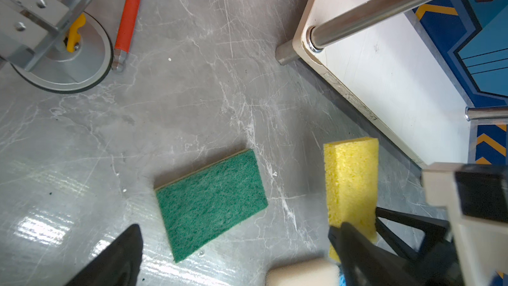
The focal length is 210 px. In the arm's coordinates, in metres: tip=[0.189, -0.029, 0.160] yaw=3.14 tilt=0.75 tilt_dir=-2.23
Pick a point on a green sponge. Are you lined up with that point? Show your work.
Green sponge: pixel (207, 201)
Going straight down, the gripper lands at: (176, 182)
Gap right in the image ~ 0.031 m
Gap up in the image ~ -0.021 m
Image right, in the arm's axes = (cos(yaw), sin(yaw)) = (cos(3.14), sin(3.14)) = (-1.000, 0.002)
Image up, in the arm's axes = (-sin(yaw), cos(yaw)) = (-0.002, -1.000)
Move = gap right * image right + gap up * image up = 0.031 * (-1.000, 0.002) + (-0.021) * (-0.002, -1.000) = (-0.031, 0.021) m
Target = tip + move = (0.189, -0.029) + (-0.031, 0.021) = (0.158, -0.008) m
Distance to move = sqrt((-0.031)**2 + 0.021**2) = 0.037 m
Lined up (within 0.02 m)? 0.037 >= 0.02, so no
